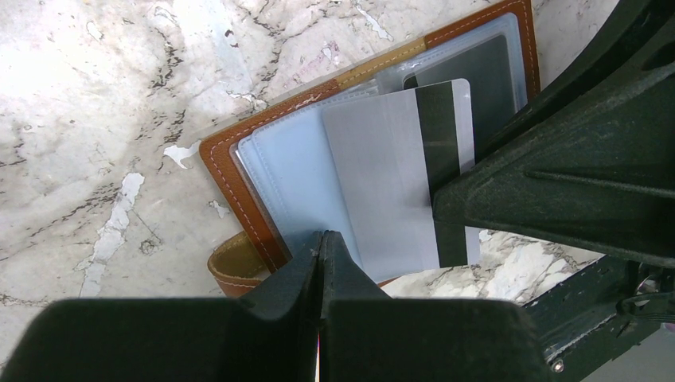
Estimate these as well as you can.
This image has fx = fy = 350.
Horizontal side of the grey credit card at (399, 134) where the fingertips appear: left
If the brown card holder at (251, 254) were picked up and set down at the grey credit card, it would have traveled across the image to the right.
The answer for where the brown card holder at (251, 254) is vertically in the image relative to the grey credit card is down.
